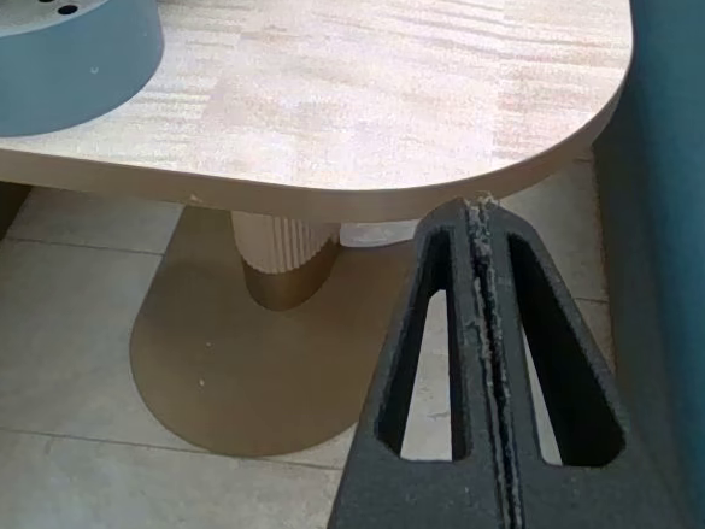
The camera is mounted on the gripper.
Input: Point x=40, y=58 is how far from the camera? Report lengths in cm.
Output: 31.0cm
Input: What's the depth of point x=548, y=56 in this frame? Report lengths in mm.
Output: 374mm
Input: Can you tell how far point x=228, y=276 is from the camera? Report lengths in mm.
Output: 1124mm
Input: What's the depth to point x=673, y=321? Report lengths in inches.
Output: 24.8in
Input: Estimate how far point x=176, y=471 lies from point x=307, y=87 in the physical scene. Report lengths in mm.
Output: 692mm
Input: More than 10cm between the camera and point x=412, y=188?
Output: Yes
